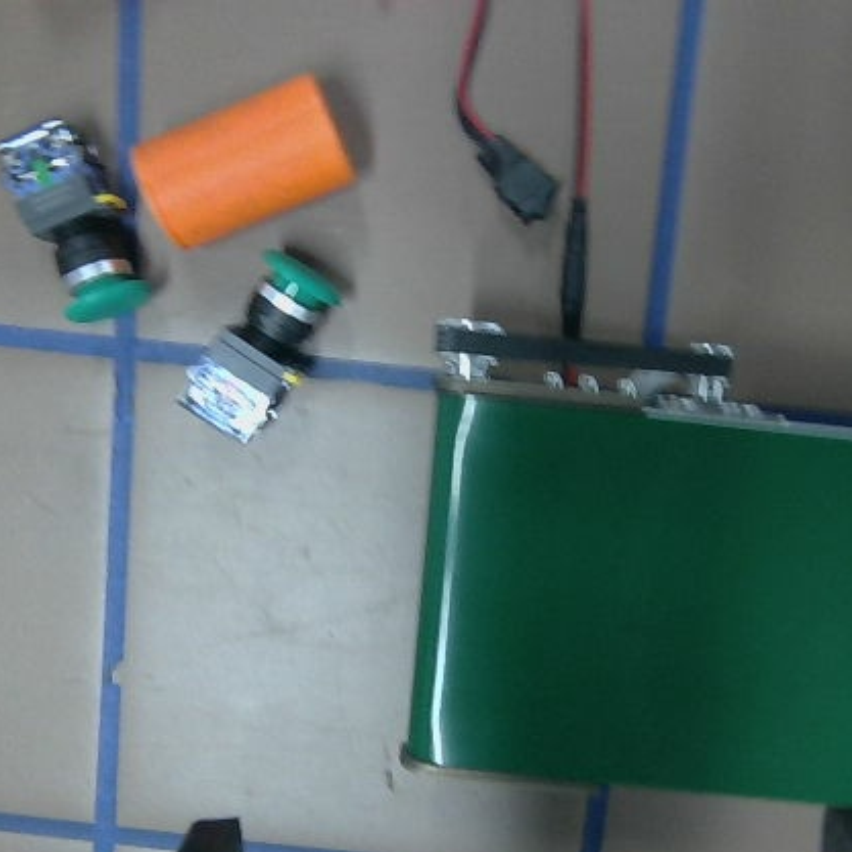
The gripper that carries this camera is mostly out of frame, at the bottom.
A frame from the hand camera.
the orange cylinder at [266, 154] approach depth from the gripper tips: 23.6 cm
